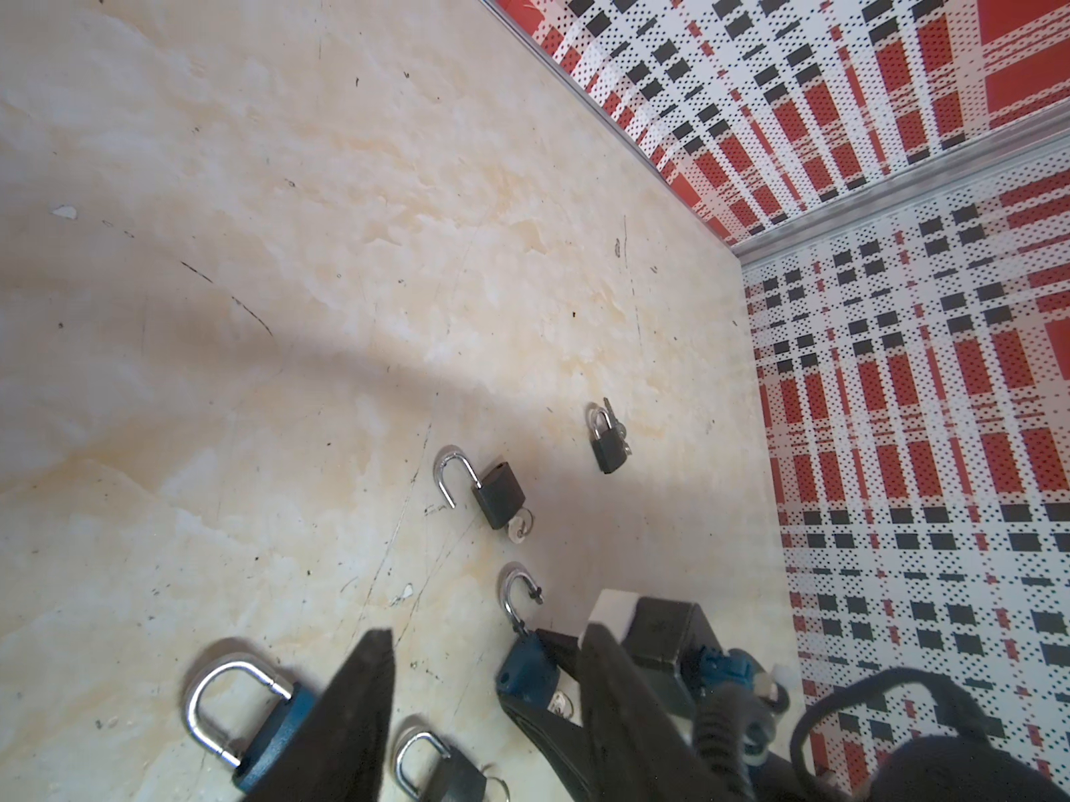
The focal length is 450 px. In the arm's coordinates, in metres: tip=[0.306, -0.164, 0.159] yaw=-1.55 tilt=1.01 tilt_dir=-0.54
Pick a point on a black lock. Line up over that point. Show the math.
Black lock: pixel (612, 449)
Going straight down, the gripper lands at: (261, 611)
Error right in the picture ≈ 0.264 m
Error up in the picture ≈ 0.106 m
Picture right, in the arm's axes = (cos(yaw), sin(yaw)) = (cos(-1.55), sin(-1.55)) = (0.021, -1.000)
Picture up, in the arm's axes = (-sin(yaw), cos(yaw)) = (1.000, 0.021)
Move = error right × picture right + error up × picture up = 0.264 × (0.021, -1.000) + 0.106 × (1.000, 0.021) = (0.112, -0.262) m
Goal = tip + move = (0.306, -0.164) + (0.112, -0.262) = (0.418, -0.426) m
Distance to move = √(0.112² + (-0.262)²) = 0.285 m
Lined up before moving (within 0.02 m)? 0.285 ≥ 0.02, so no
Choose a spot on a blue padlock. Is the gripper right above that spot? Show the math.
Blue padlock: pixel (251, 761)
Going straight down, the gripper lands at: (261, 611)
Error right in the picture ≈ 0.001 m
Error up in the picture ≈ -0.051 m
Picture right, in the arm's axes = (cos(yaw), sin(yaw)) = (cos(-1.55), sin(-1.55)) = (0.021, -1.000)
Picture up, in the arm's axes = (-sin(yaw), cos(yaw)) = (1.000, 0.021)
Move = error right × picture right + error up × picture up = 0.001 × (0.021, -1.000) + (-0.051) × (1.000, 0.021) = (-0.051, -0.002) m
Goal = tip + move = (0.306, -0.164) + (-0.051, -0.002) = (0.255, -0.166) m
Distance to move = √((-0.051)² + (-0.002)²) = 0.051 m
Lined up (within 0.02 m)? 0.051 ≥ 0.02, so no
